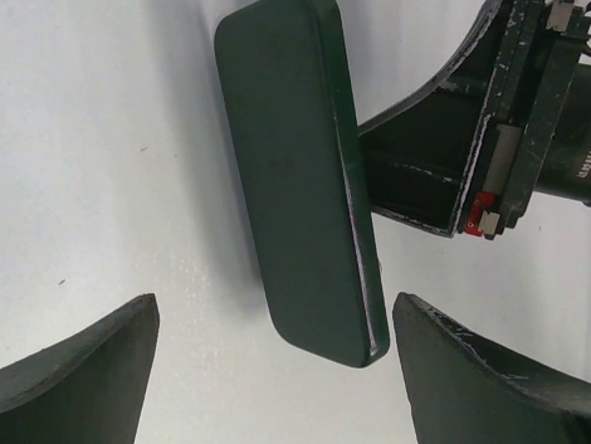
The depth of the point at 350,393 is 32.4 cm.
